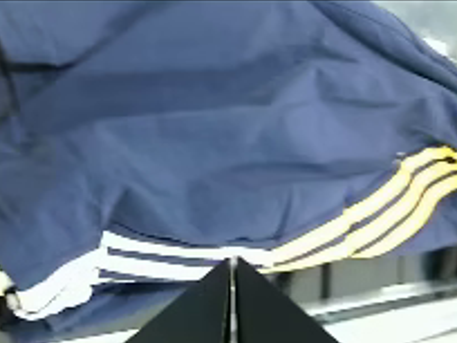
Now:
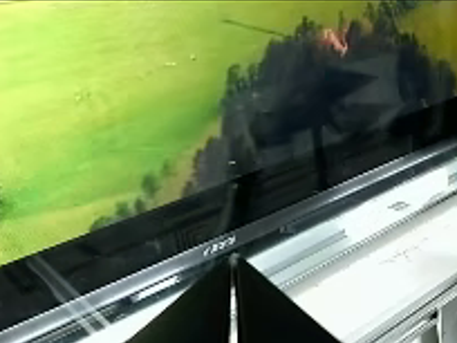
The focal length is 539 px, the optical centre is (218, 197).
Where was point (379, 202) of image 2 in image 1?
[405, 316]
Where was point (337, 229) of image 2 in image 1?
[369, 329]
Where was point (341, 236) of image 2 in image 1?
[371, 336]
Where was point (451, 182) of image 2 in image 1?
out of view
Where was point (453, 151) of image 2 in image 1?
out of view
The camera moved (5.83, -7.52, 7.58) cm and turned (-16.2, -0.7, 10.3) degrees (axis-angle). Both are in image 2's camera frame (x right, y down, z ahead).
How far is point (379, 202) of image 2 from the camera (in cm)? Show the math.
Match in image 1: (405, 316)
Lens distortion: small
Without the rotation = (405, 316) rotated by (16.2, 0.7, -10.3) degrees = (414, 127)
Disparity in y = 127 - 202 = -75 px
Pixels from centre = 127 - 197 = -70 px
Depth = (focal length · move down - pixels from centre · move ahead) / disparity = (539 · (-7.52) - (-70) · 7.58) / (-75) = (-4053.28 - (-530.6)) / (-75) = -3522.68 / (-75) = 47.0 cm
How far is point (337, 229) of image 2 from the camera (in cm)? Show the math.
Match in image 1: (369, 329)
Lens distortion: small
Without the rotation = (369, 329) rotated by (16.2, 0.7, -10.3) degrees = (380, 146)
Disparity in y = 146 - 229 = -83 px
Pixels from centre = 146 - 197 = -51 px
Depth = (focal length · move down - pixels from centre · move ahead) / disparity = (539 · (-7.52) - (-51) · 7.58) / (-83) = (-4053.28 - (-386.58)) / (-83) = -3666.7 / (-83) = 44.2 cm
